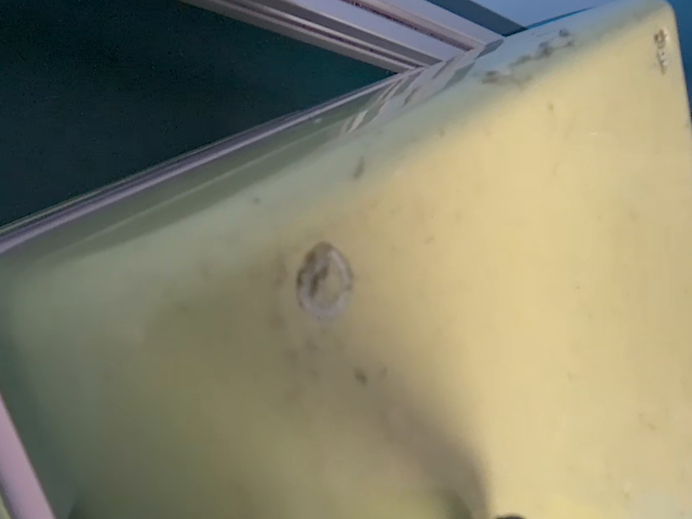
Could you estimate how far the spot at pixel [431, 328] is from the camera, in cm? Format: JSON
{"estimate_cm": 8.9}

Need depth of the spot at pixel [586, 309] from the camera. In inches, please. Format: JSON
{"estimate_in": 4.8}

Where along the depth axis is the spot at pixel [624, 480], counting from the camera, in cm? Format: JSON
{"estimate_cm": 13.5}

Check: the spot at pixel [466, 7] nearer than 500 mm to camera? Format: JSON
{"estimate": true}

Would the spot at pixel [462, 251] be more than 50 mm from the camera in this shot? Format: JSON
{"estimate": true}

